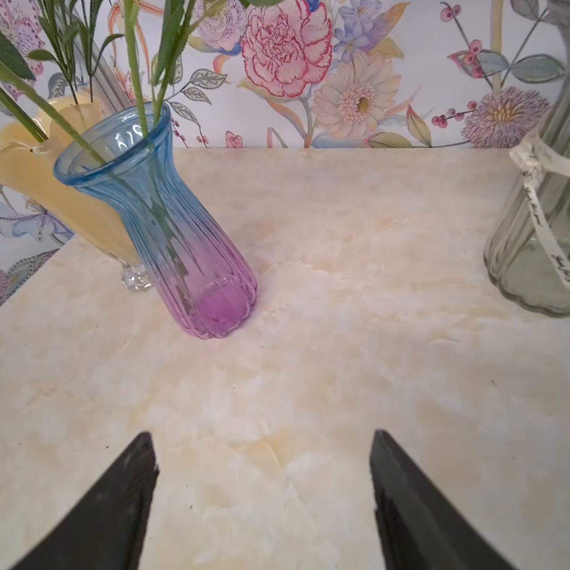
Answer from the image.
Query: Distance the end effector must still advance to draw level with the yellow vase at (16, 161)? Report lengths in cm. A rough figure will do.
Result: 26 centimetres.
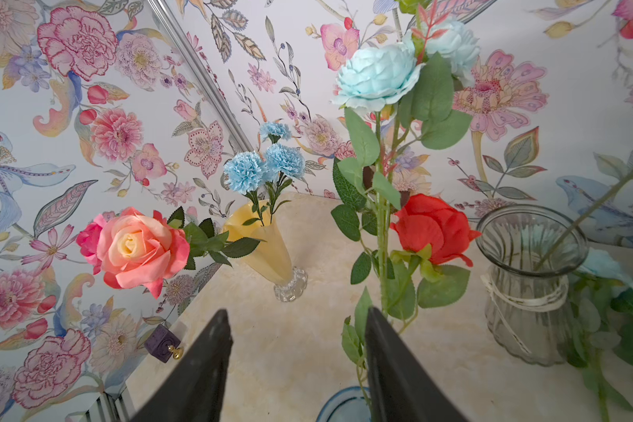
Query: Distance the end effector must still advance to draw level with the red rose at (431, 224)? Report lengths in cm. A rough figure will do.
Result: 14 centimetres.
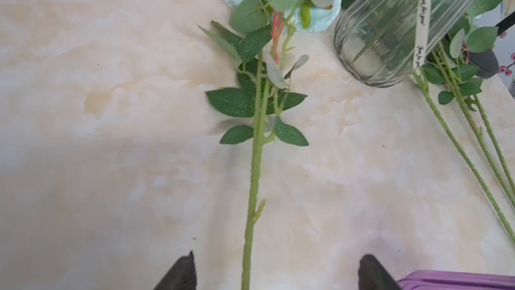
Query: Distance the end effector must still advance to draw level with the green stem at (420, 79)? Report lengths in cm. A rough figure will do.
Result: 28 centimetres.
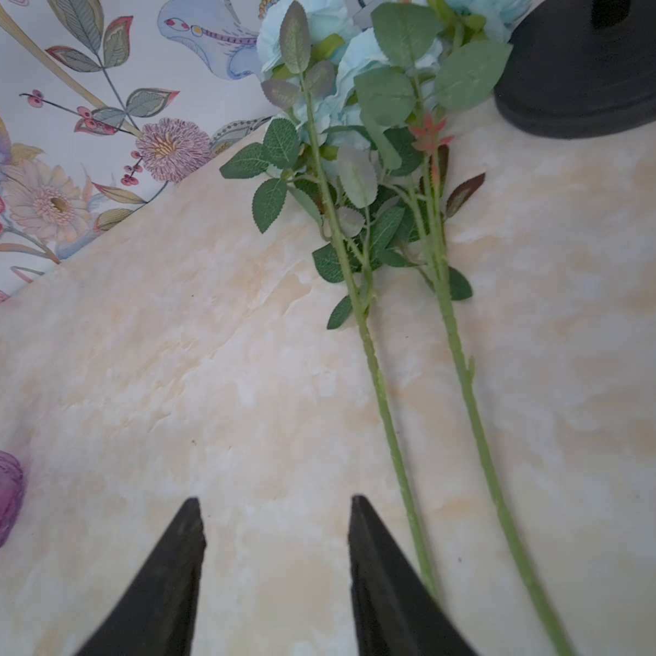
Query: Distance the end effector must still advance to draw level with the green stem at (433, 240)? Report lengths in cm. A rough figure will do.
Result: 15 centimetres.
